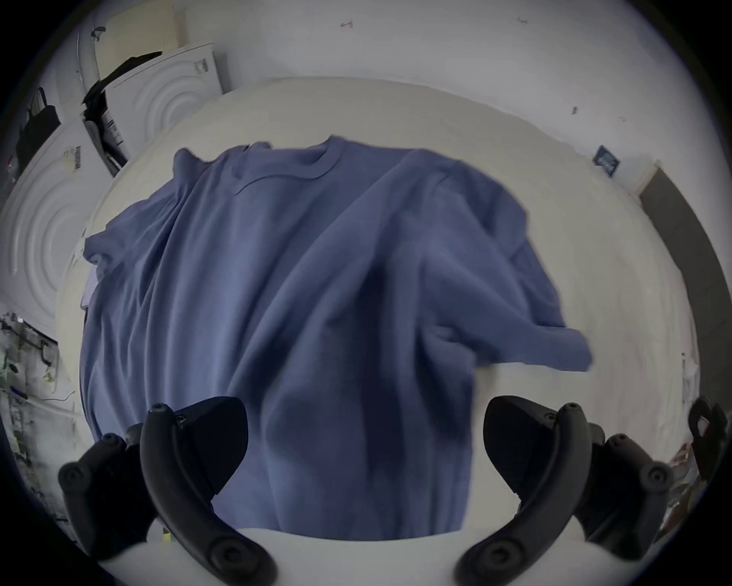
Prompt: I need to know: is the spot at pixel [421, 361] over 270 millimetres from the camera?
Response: No.

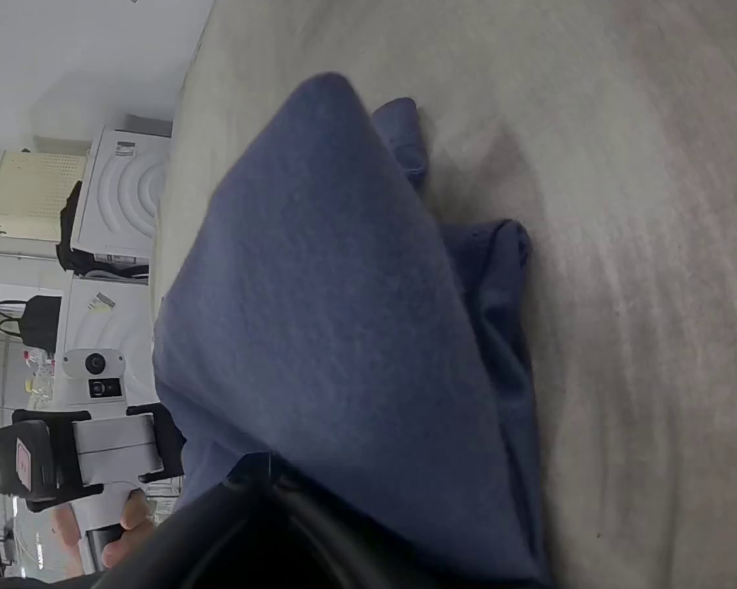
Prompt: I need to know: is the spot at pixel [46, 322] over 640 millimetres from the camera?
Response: Yes.

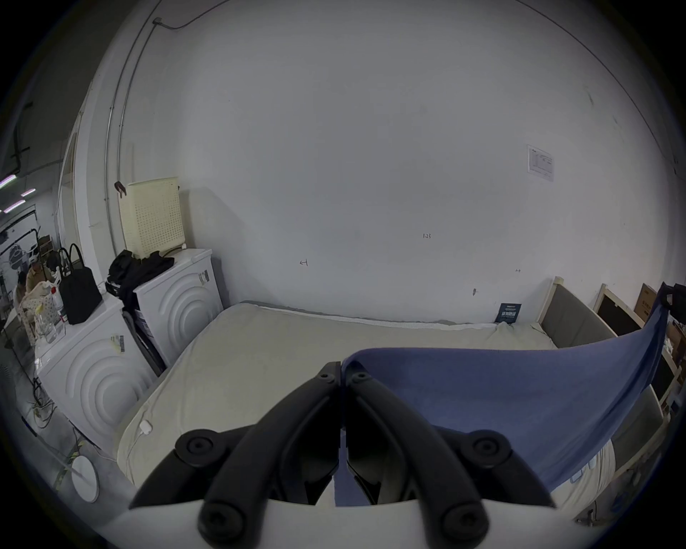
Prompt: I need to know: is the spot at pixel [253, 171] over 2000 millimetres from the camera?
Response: No.

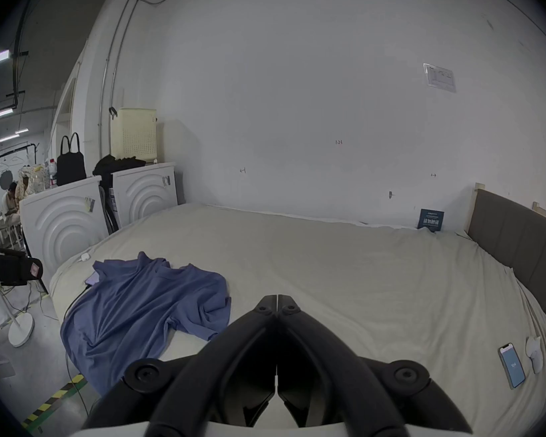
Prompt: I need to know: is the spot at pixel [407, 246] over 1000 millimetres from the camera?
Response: No.

